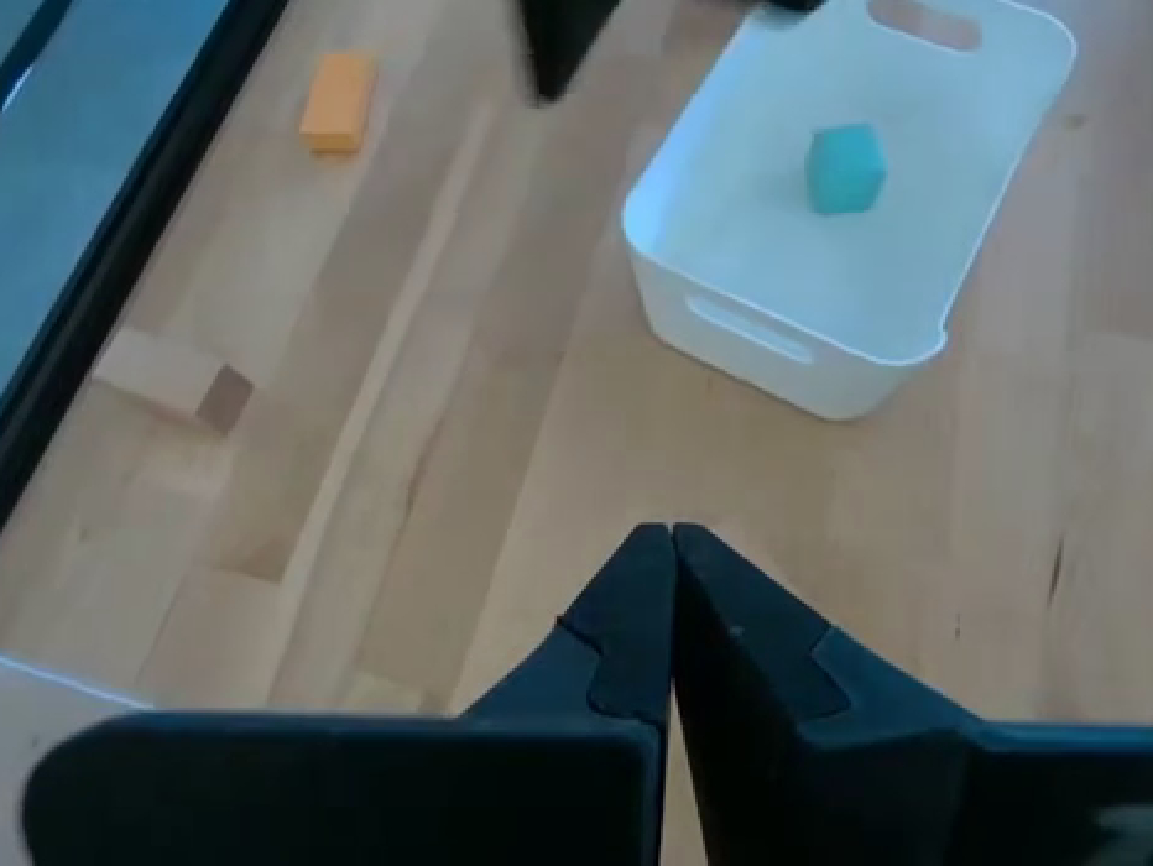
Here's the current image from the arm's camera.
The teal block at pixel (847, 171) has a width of 1.5in.
